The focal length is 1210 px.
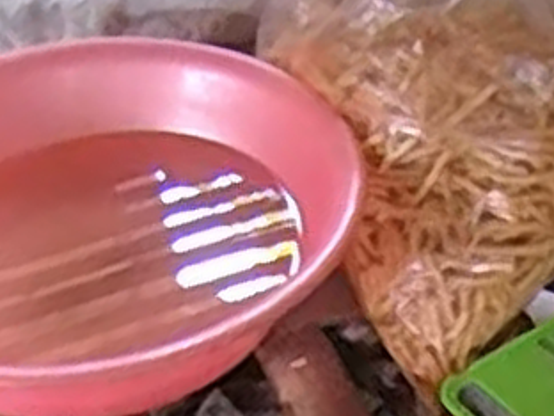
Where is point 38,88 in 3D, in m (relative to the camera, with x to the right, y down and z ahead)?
(-0.203, -0.102, 1.028)

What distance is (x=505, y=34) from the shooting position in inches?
37.48

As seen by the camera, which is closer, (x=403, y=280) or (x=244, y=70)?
(x=403, y=280)

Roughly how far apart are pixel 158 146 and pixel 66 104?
8.7 cm

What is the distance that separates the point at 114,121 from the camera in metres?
1.046

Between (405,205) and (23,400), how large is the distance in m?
0.316

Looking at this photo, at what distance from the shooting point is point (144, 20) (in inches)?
46.29

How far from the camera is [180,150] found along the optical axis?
1.052m

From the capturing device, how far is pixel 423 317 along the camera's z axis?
2.990 feet

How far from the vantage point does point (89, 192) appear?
105.6 cm

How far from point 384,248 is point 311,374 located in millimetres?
112

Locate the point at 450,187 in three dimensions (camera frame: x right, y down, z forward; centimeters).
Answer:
(12.8, -1.5, 89.7)

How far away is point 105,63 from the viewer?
1.034 meters

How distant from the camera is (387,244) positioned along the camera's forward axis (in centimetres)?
93.0

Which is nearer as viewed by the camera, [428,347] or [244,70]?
[428,347]

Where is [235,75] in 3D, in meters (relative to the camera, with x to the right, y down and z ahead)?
(-0.035, -0.111, 1.021)

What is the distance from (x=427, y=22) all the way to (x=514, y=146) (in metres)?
0.113

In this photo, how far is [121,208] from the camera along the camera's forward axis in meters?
1.064

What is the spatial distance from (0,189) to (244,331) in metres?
0.353

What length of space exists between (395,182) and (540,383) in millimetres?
181
